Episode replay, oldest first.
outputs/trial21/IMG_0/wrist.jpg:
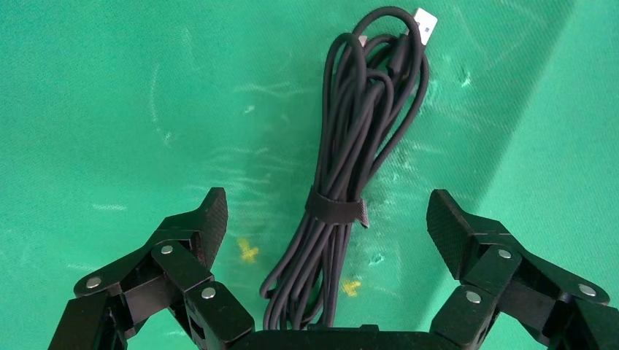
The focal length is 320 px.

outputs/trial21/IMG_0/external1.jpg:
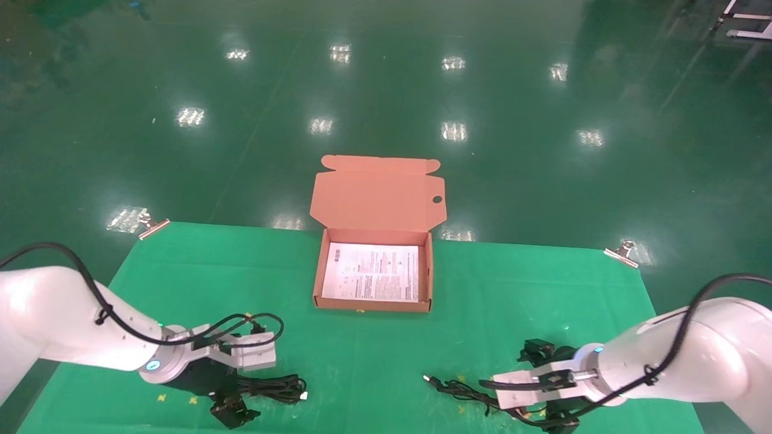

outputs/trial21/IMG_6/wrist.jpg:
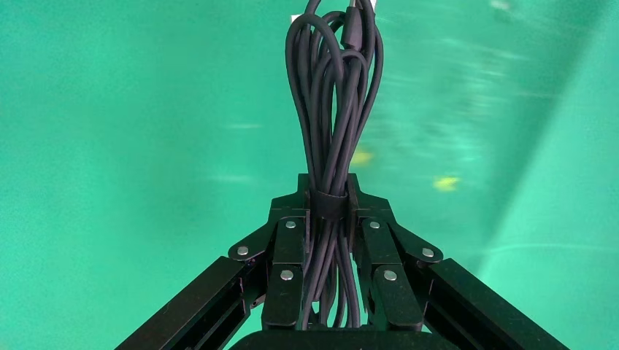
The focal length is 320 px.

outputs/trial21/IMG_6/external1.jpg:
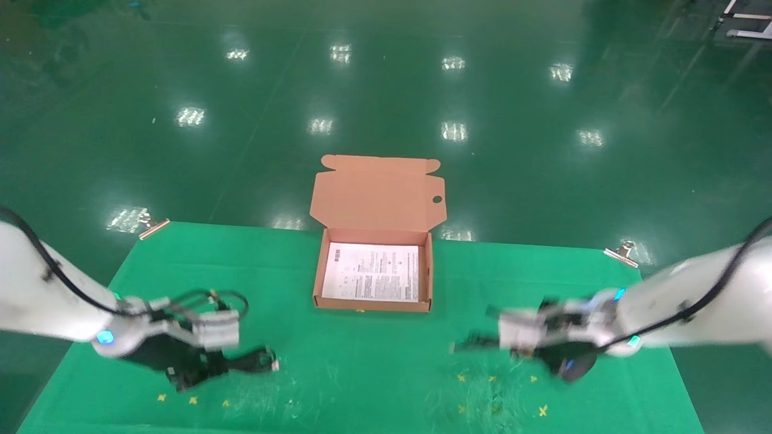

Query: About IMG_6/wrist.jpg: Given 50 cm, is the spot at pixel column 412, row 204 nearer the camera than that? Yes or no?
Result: Yes.
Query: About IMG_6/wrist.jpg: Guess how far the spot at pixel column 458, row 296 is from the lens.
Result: 9.0 cm.
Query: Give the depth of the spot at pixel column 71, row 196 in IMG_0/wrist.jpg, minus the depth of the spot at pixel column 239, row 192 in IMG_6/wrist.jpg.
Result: -4.8 cm.
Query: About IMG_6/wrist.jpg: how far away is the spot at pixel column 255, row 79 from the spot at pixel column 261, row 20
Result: 3.7 cm.
